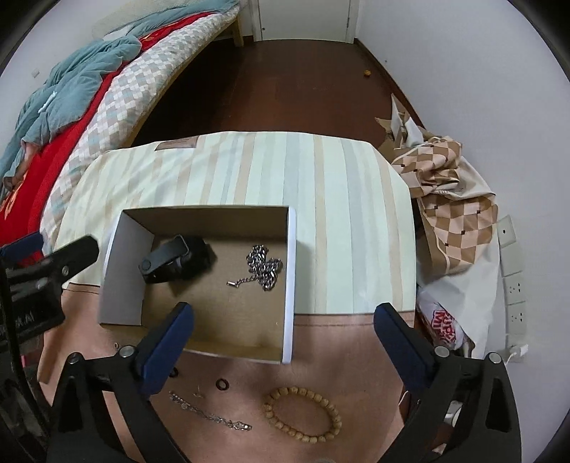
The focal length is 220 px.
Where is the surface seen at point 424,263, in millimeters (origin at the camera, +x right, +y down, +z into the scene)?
(412, 63, 543)

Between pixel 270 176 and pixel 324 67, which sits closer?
pixel 270 176

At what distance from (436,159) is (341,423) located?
587mm

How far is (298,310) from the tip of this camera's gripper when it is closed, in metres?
0.087

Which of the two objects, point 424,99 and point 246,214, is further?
point 424,99

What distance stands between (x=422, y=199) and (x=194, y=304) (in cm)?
65.6

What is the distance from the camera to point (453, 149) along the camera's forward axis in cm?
43.3

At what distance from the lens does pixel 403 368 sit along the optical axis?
0.225 feet

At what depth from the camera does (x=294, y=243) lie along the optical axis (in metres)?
0.160

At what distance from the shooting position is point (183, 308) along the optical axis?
92mm

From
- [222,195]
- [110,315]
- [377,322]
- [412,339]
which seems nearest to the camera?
[412,339]

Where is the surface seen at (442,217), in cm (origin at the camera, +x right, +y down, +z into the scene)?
(45.1, -6.8, 50.1)

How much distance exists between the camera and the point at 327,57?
3.933ft

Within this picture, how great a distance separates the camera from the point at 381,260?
0.222 meters

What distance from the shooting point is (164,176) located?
266 millimetres

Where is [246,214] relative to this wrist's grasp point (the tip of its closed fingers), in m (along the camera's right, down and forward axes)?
(-0.033, -0.059, 0.055)

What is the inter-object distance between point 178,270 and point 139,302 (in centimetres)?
7.1

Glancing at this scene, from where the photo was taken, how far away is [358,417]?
0.543 feet

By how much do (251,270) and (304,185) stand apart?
0.118m

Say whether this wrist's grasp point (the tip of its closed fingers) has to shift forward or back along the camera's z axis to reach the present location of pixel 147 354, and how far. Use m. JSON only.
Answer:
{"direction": "back", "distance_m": 0.068}

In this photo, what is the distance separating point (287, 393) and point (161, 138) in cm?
120.0

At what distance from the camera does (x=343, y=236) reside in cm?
23.3

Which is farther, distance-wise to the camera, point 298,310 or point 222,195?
point 222,195

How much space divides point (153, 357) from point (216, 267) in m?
0.165

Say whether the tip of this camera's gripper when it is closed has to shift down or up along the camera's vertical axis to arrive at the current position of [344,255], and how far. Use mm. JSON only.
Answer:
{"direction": "up", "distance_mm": 22}

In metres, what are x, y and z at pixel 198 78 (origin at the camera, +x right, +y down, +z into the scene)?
(-0.590, -1.141, 1.134)

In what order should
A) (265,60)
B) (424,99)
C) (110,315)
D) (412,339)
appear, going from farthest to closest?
(265,60) → (424,99) → (110,315) → (412,339)
